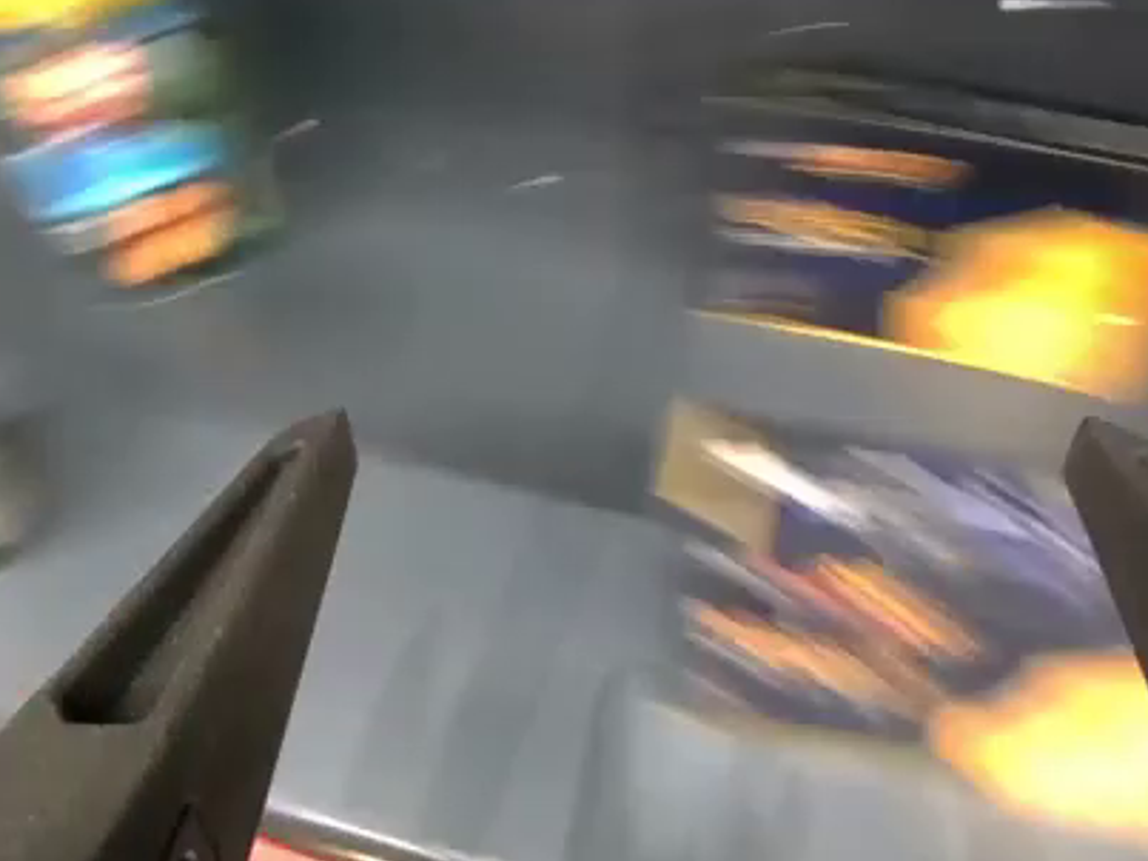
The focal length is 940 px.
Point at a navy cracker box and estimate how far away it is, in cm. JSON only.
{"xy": [969, 229], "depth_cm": 42.9}
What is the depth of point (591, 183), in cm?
44.9
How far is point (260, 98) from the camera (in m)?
0.449
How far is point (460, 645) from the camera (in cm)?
31.7
